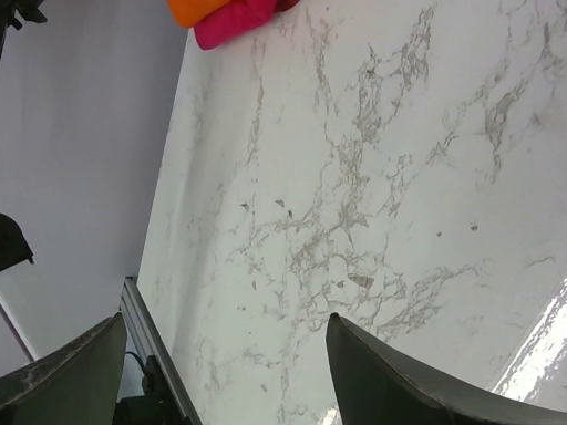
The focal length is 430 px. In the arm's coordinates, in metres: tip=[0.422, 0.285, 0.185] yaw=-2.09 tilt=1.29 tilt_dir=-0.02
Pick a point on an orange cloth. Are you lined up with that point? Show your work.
Orange cloth: at (194, 16)
Spot straight below the gripper: (495, 325)
Gap right in the image ≈ -0.257 m
Gap up in the image ≈ 0.340 m
Image right, in the arm's axes = (cos(yaw), sin(yaw)) = (cos(-2.09), sin(-2.09)) = (-0.496, -0.868)
Image up, in the arm's axes = (-sin(yaw), cos(yaw)) = (0.868, -0.496)
Move = gap right * image right + gap up * image up = -0.257 * (-0.496, -0.868) + 0.340 * (0.868, -0.496) = (0.423, 0.054) m
New position = tip + move = (0.422, 0.285) + (0.423, 0.054) = (0.845, 0.339) m
Distance to move = sqrt(0.423^2 + 0.054^2) = 0.426 m
Lined up (within 0.02 m)? 0.426 >= 0.02, so no
